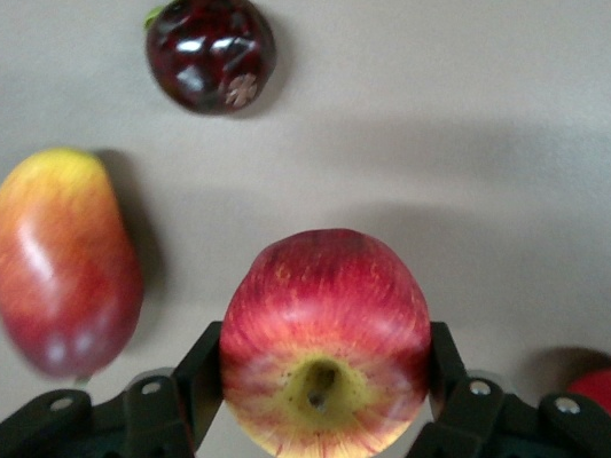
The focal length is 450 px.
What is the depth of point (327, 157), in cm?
25.5
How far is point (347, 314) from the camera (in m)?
0.12
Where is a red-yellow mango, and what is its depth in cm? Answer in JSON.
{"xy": [63, 261], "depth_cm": 20.8}
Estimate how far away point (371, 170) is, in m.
0.26
